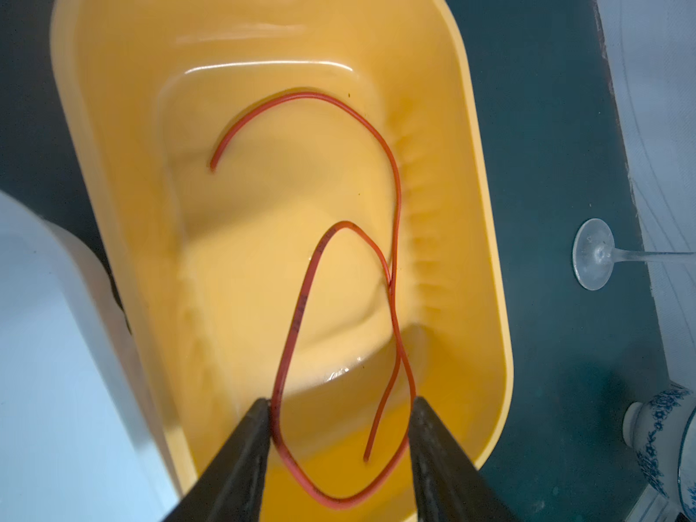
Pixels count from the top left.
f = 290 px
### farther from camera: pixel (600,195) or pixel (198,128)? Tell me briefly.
Looks like pixel (600,195).

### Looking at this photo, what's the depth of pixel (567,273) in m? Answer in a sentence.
Pixel (567,273) sits about 0.290 metres away.

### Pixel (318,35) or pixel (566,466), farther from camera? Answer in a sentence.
I'd go with pixel (566,466).

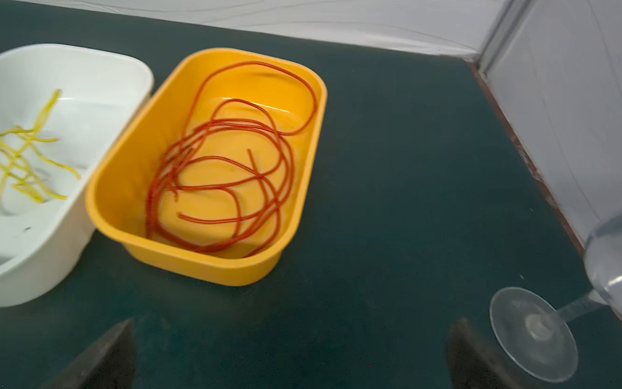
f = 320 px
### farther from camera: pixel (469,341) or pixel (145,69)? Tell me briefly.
Looks like pixel (145,69).

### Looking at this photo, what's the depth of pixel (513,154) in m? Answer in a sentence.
Pixel (513,154) sits about 0.422 metres away.

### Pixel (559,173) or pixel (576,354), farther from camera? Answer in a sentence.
I'd go with pixel (559,173).

